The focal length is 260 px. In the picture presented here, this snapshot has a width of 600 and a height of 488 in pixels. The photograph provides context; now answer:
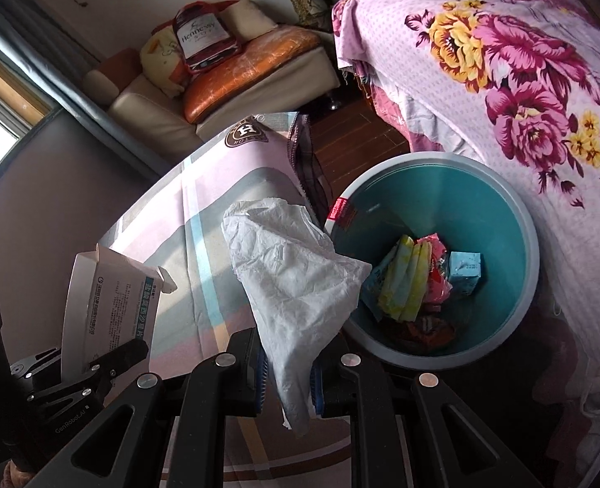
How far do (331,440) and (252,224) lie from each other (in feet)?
0.497

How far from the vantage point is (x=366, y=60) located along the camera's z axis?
0.437 metres

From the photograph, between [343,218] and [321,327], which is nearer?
[321,327]

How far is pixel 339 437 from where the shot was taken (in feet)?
0.448

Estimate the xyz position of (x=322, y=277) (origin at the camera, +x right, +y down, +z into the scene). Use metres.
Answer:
(0.009, 0.013, 0.095)

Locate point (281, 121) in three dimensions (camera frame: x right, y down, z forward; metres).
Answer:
(-0.029, -0.210, 0.400)

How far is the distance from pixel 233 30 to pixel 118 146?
79.1 centimetres

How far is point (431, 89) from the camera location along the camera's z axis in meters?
0.314

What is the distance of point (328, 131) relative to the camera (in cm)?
103.0

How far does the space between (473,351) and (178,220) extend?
0.378m

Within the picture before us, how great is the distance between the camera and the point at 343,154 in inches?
36.93

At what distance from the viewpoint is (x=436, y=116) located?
0.372 metres

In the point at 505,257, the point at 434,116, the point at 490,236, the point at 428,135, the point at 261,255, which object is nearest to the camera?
the point at 261,255

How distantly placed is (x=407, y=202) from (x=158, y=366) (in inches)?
14.89

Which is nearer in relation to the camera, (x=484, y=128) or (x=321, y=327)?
(x=321, y=327)

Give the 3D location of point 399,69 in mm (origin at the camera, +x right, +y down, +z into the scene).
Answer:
(181, -310, 351)

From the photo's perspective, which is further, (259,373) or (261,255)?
(261,255)

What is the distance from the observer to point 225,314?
0.222 meters

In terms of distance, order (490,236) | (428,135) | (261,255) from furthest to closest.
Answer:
(428,135) > (490,236) > (261,255)

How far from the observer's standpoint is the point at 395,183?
0.985 ft

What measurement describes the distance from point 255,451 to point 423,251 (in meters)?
0.349

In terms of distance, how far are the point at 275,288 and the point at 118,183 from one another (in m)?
1.148

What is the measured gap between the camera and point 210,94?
0.834 metres
